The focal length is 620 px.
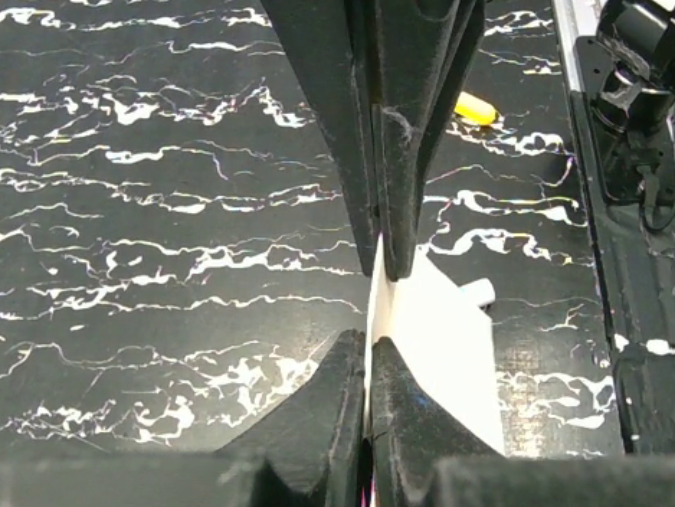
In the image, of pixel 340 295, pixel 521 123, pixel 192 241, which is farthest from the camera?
pixel 521 123

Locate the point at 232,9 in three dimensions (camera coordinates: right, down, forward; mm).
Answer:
(-110, -259, 676)

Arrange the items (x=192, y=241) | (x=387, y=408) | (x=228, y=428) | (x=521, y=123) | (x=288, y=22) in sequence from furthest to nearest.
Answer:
(x=521, y=123), (x=192, y=241), (x=228, y=428), (x=288, y=22), (x=387, y=408)

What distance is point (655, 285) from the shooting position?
483 mm

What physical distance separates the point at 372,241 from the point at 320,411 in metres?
0.070

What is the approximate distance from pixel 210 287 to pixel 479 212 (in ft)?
0.765

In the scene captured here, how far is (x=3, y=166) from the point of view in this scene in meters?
0.586

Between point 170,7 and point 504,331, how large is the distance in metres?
0.491

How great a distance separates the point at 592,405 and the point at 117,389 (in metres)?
0.351

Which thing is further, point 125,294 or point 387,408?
point 125,294

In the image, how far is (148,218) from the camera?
546 mm

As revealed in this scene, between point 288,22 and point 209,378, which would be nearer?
point 288,22

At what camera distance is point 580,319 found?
47.3 centimetres

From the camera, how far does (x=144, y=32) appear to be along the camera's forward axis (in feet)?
2.179

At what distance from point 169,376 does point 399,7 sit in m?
0.406

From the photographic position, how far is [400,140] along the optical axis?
13.9 cm

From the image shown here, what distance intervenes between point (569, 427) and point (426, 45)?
0.381m

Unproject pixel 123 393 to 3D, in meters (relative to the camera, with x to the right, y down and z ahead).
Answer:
(-0.158, 0.104, 0.469)

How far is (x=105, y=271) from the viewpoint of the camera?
0.522 m

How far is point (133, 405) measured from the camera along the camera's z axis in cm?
46.4

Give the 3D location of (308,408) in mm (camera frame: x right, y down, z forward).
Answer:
(-4, 24, 97)

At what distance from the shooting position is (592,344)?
1.517 feet

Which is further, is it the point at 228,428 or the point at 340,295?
the point at 340,295
